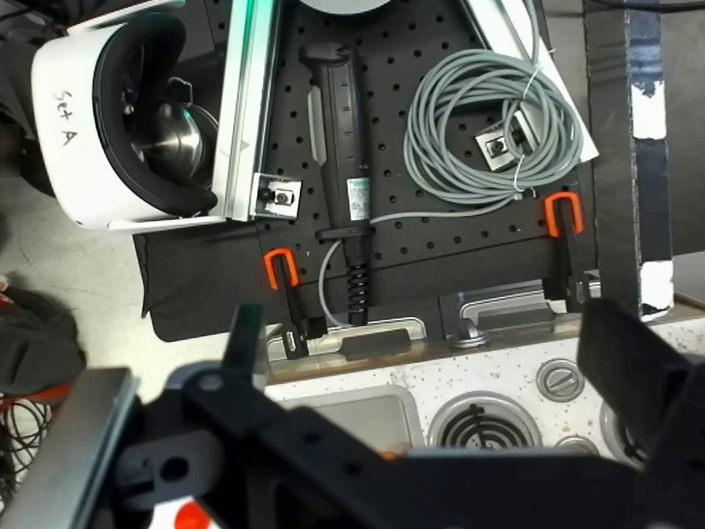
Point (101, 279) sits 1371mm from the camera.
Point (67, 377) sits 1280mm from the camera.
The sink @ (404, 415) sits 723mm from the camera.
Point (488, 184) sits 494mm from the camera.
